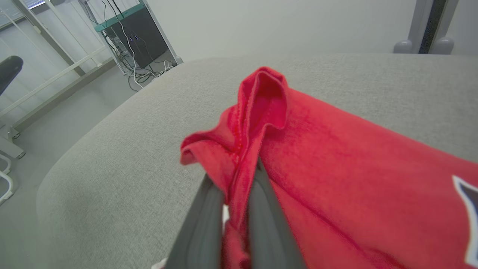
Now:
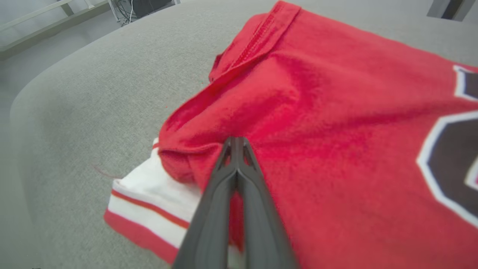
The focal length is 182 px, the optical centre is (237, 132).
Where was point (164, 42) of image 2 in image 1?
[159, 127]
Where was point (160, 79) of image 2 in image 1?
[157, 178]
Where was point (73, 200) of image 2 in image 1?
out of view
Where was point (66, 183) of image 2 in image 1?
out of view
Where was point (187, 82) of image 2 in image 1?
[180, 181]
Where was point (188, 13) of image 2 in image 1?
[180, 85]
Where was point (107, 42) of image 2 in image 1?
[112, 128]
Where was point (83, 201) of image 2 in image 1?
out of view
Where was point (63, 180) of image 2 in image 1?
out of view
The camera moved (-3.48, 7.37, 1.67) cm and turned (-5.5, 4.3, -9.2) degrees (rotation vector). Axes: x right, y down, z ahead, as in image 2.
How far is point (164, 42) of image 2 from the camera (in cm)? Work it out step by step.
Match in image 1: (159, 127)
Lens distortion: small
Corrected for the turn = (159, 127) rotated by (5.5, -4.3, 9.2) degrees = (145, 95)
Parallax in y = 95 − 42 = 53 px
Pixels from centre = 95 − 132 = -37 px
Depth = (focal length × move down − pixels from centre × move ahead) / parallax = (182 × 7.37 − (-37) × 1.67) / 53 = (1341.34 − (-61.79)) / 53 = 1403.13 / 53 = 26.5 cm
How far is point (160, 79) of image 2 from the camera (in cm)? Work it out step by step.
Match in image 1: (157, 178)
Lens distortion: small
Corrected for the turn = (157, 178) rotated by (5.5, -4.3, 9.2) degrees = (136, 147)
Parallax in y = 147 − 79 = 68 px
Pixels from centre = 147 − 132 = 15 px
Depth = (focal length × move down − pixels from centre × move ahead) / parallax = (182 × 7.37 − 15 × 1.67) / 68 = (1341.34 − 25.05) / 68 = 1316.29 / 68 = 19.4 cm
